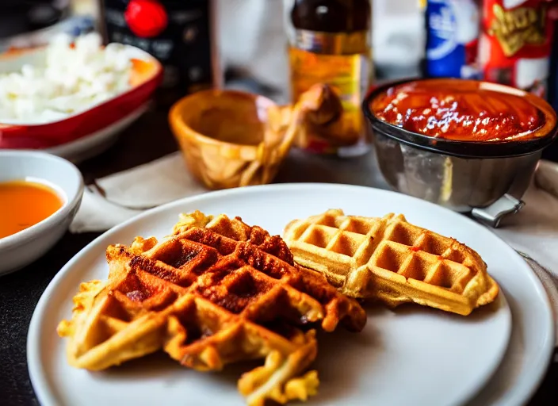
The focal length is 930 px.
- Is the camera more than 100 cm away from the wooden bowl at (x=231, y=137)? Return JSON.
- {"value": false}
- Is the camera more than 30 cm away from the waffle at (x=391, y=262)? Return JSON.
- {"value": true}
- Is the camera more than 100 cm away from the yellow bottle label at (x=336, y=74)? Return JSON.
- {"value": false}
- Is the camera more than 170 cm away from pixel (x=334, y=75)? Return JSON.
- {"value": false}
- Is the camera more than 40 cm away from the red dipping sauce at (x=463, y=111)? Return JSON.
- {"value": true}
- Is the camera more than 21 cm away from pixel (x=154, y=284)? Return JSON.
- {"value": true}
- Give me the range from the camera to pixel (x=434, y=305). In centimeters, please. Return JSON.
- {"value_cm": 48.7}
